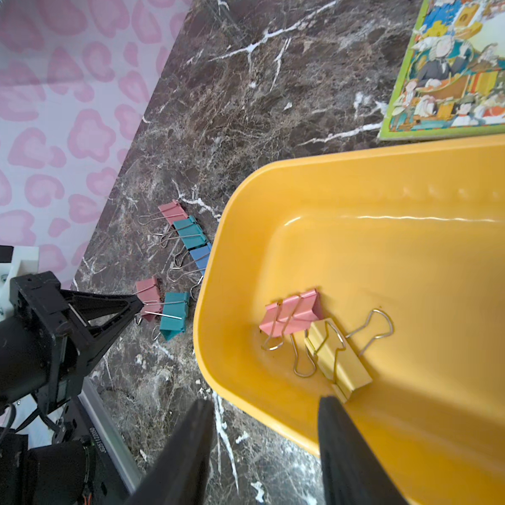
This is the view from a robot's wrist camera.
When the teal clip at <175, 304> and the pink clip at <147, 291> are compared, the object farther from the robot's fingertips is the pink clip.
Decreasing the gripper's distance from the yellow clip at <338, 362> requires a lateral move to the right.
